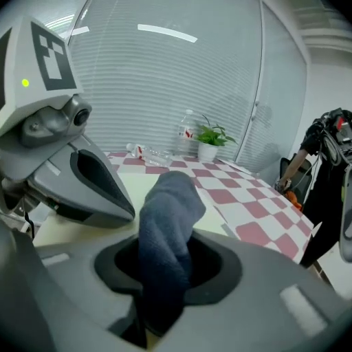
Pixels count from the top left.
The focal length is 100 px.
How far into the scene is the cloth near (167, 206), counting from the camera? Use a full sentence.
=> The camera is separated from the cloth near (167, 206) by 8.1 cm.
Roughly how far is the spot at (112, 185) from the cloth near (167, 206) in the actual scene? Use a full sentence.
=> distance from the spot at (112, 185) to the cloth near (167, 206) is roughly 7.1 cm
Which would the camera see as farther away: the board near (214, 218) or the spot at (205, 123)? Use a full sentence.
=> As for the board near (214, 218) and the spot at (205, 123), the farther away is the spot at (205, 123).
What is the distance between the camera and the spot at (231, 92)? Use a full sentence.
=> The z-distance from the camera to the spot at (231, 92) is 47.5 cm.
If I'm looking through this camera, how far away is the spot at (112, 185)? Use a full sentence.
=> The spot at (112, 185) appears at a camera distance of 10.6 cm.
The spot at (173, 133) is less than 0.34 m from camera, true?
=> no
